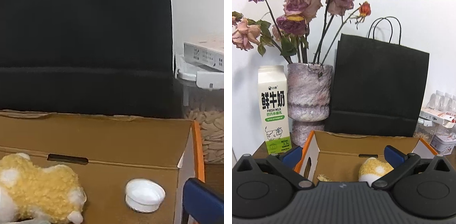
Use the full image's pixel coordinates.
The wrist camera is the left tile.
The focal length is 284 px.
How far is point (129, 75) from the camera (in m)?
0.319
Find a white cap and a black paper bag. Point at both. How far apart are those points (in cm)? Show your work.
White cap: at (145, 194), depth: about 28.1 cm
Black paper bag: at (76, 10), depth: about 31.2 cm
Difference across the image: about 21.6 cm
Depth difference = 31.2 - 28.1 = 3.1 cm
Distance = sqrt(difference across the image^2 + depth difference^2) = sqrt(21.6^2 + 3.1^2) = 21.8 cm
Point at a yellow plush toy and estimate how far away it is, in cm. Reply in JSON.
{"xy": [38, 189], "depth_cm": 25.1}
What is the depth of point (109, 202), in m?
0.298
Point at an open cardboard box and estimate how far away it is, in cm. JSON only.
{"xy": [84, 135], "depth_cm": 35.8}
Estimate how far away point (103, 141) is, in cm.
35.2
